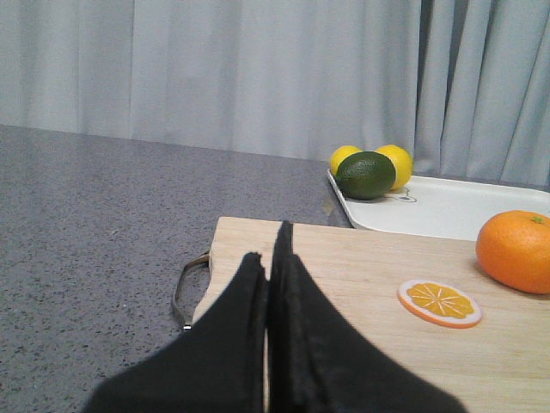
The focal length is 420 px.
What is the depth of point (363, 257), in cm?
36.9
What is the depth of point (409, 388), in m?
0.060
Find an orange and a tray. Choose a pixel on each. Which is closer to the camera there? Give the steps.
Orange: at (512, 245), depth ≈ 33.5 cm
Tray: at (432, 206), depth ≈ 58.6 cm
Comparison: 33.5 < 58.6
Answer: orange
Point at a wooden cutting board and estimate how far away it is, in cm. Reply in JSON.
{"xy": [493, 363], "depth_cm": 25.2}
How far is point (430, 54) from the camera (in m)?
0.739
